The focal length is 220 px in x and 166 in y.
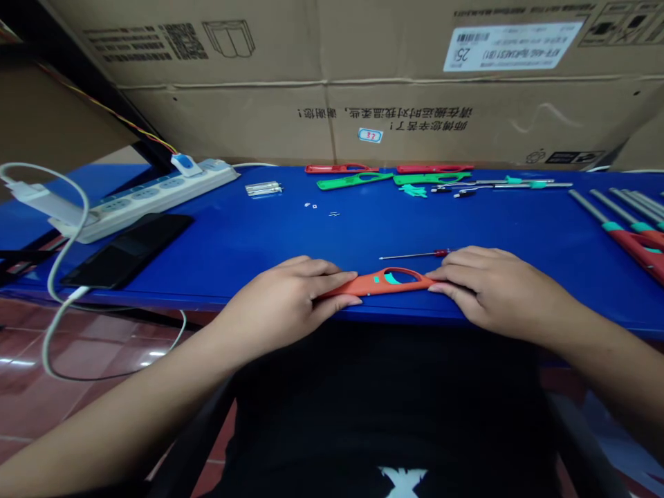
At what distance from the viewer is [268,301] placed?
182 mm

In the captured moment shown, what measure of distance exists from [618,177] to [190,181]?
30.70 inches

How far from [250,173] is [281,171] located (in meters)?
0.062

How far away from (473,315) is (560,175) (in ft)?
1.490

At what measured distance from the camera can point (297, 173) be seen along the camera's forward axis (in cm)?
46.5

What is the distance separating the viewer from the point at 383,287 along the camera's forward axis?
0.797ft

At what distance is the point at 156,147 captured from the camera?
493 mm

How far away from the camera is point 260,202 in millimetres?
404

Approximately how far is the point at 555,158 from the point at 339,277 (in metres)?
0.514

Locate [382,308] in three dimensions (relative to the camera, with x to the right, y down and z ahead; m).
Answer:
(0.057, 0.087, 0.241)

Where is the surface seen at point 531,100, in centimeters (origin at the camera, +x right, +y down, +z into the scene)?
(29.7, -29.2, 30.2)

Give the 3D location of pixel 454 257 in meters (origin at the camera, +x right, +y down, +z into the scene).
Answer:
(0.125, 0.012, 0.213)

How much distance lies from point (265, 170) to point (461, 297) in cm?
47.9

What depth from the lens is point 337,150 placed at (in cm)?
44.3

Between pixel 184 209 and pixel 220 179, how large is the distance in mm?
97

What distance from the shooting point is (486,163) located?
1.355ft

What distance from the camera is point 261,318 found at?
18.0 centimetres

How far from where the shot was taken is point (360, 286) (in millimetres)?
244
